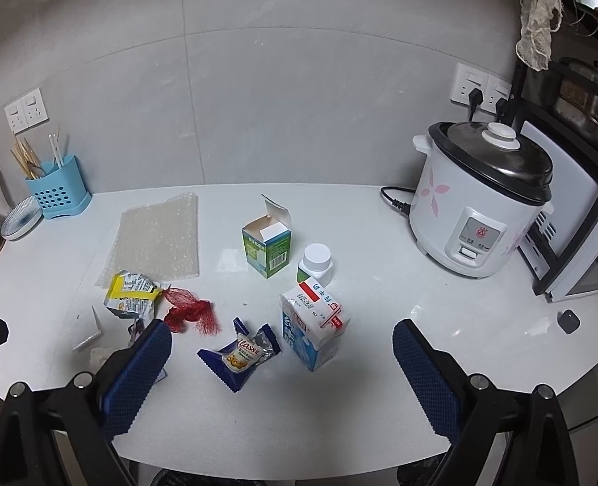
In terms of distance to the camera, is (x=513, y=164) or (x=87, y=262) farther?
(x=87, y=262)

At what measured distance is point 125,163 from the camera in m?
0.520

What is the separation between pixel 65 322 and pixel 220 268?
299 mm

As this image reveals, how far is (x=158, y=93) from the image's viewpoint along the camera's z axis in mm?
422

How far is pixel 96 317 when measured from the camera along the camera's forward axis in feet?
1.116

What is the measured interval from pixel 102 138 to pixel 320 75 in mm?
478

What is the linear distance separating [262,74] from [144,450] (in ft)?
1.971

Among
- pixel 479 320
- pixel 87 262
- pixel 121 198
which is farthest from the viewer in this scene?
pixel 121 198

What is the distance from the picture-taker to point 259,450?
9.70 inches

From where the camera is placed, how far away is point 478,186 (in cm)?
31.7

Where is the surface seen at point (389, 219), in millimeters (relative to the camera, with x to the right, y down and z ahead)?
(184, -47, 536)

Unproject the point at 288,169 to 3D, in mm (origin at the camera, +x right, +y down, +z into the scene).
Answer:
(-22, -158, 574)

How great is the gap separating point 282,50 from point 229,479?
62.9cm

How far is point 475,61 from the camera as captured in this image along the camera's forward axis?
1.248 ft

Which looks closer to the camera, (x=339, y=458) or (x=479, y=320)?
(x=339, y=458)

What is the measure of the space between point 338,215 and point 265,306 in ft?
0.795

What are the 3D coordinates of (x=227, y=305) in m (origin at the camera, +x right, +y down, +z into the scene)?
(-0.102, 0.091, 0.383)

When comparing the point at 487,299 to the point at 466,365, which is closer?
the point at 466,365

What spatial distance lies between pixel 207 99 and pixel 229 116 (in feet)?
0.184

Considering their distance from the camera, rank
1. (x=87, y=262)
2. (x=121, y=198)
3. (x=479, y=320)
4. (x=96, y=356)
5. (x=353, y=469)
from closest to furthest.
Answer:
(x=353, y=469) < (x=96, y=356) < (x=479, y=320) < (x=87, y=262) < (x=121, y=198)

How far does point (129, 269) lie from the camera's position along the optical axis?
0.413m

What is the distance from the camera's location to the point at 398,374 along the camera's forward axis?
31.9cm

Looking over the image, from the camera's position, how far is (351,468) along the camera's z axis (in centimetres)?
23.3
